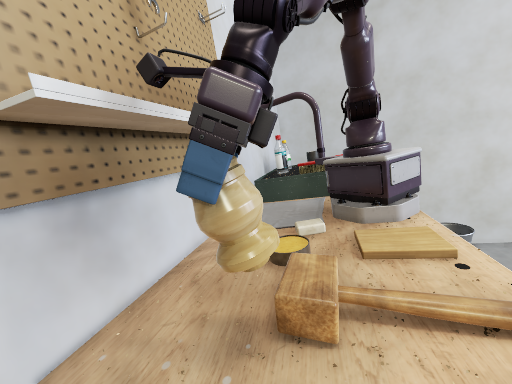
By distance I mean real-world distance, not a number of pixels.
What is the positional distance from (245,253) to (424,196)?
2.345m

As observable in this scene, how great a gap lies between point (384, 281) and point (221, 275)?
29.7 cm

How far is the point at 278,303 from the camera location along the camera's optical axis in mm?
265

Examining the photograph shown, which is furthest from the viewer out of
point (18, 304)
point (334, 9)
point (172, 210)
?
point (172, 210)

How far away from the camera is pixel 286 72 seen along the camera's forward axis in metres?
2.080

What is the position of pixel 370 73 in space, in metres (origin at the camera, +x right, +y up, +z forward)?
(0.270, 0.280, 0.511)

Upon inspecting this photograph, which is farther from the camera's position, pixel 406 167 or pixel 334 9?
pixel 406 167

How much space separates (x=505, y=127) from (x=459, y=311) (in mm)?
2394

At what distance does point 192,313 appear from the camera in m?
0.349

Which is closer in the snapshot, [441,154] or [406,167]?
[406,167]

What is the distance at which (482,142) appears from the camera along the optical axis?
5.852 feet

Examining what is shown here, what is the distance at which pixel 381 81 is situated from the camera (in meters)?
1.886

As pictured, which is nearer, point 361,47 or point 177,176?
point 361,47

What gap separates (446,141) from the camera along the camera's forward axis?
6.066 ft

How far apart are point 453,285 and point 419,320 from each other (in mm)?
99

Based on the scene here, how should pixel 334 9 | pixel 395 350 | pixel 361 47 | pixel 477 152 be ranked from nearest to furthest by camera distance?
pixel 395 350 < pixel 334 9 < pixel 361 47 < pixel 477 152

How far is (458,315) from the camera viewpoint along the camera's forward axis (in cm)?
23.8

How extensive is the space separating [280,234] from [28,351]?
19.58 inches

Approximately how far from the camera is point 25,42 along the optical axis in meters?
0.281

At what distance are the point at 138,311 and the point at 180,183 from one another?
1.024ft

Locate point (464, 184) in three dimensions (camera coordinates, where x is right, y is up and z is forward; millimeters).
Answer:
(1809, 65, 1878)

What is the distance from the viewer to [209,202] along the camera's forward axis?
0.664ft

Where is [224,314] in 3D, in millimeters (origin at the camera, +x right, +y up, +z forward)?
(-49, -189, 334)
